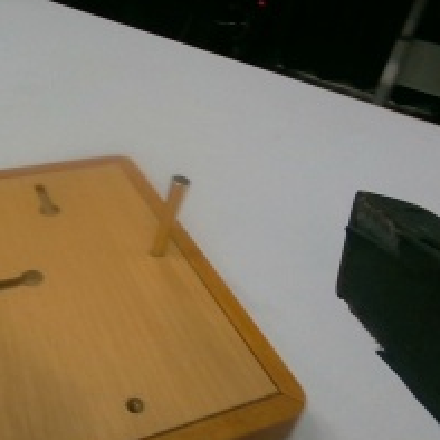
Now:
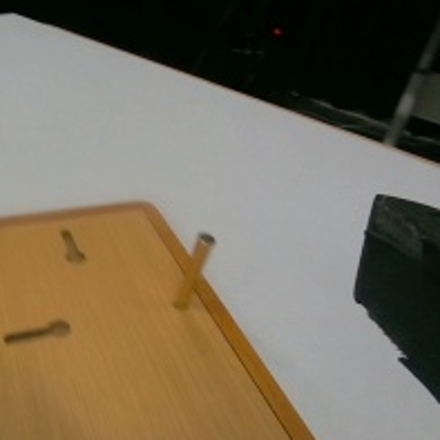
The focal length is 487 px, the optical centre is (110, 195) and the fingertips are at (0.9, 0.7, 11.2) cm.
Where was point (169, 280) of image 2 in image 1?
[145, 229]
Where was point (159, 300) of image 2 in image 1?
[135, 249]
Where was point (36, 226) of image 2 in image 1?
[9, 181]
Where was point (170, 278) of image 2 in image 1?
[147, 227]
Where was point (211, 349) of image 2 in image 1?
[187, 293]
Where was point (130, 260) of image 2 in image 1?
[105, 210]
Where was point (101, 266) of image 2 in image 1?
[76, 218]
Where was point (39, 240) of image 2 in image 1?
[11, 194]
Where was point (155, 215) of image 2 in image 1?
[132, 168]
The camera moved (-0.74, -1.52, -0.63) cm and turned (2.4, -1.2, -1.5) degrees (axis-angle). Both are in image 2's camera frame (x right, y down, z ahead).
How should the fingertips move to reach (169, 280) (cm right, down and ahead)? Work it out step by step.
In image 1: (145, 229)
Lens distortion: small
Corrected for the turn = (145, 229) rotated by (-2.4, 1.2, 1.5) degrees = (154, 251)
Shift in y = 251 − 280 = -29 px
Pixels from centre = 251 − 195 = 56 px
Depth = (focal length × move down − pixels from centre × move ahead) ÷ shift = (487 × (-1.52) − 56 × (-0.63)) ÷ (-29) = (-740.24 − (-35.28)) ÷ (-29) = -704.96 ÷ (-29) = 24.3 cm
Right of the camera = (x − centre x) × depth ÷ focal length = (169 − 110) × 24.3 ÷ 487 = 2.9 cm
Down from the camera = (y − centre y) × depth ÷ focal length = (280 − 195) × 24.3 ÷ 487 = 4.2 cm
From the fingertips = (right, down, depth) − fingertips = (2.9, 4.2, 24.3) − (0.9, 0.7, 11.2) = (2.0, 3.5, 13.1) cm
Is that point where the fingertips would close? no
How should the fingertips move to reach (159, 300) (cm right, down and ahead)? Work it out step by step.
In image 1: (135, 249)
Lens distortion: small
Corrected for the turn = (135, 249) rotated by (-2.4, 1.2, 1.5) degrees = (144, 271)
Shift in y = 271 − 300 = -29 px
Pixels from centre = 271 − 195 = 76 px
Depth = (focal length × move down − pixels from centre × move ahead) ÷ shift = (487 × (-1.52) − 76 × (-0.63)) ÷ (-29) = (-740.24 − (-47.88)) ÷ (-29) = -692.36 ÷ (-29) = 23.9 cm
Right of the camera = (x − centre x) × depth ÷ focal length = (159 − 110) × 23.9 ÷ 487 = 2.4 cm
Down from the camera = (y − centre y) × depth ÷ focal length = (300 − 195) × 23.9 ÷ 487 = 5.2 cm
From the fingertips = (right, down, depth) − fingertips = (2.4, 5.2, 23.9) − (0.9, 0.7, 11.2) = (1.5, 4.5, 12.7) cm
Is that point where the fingertips would close? no
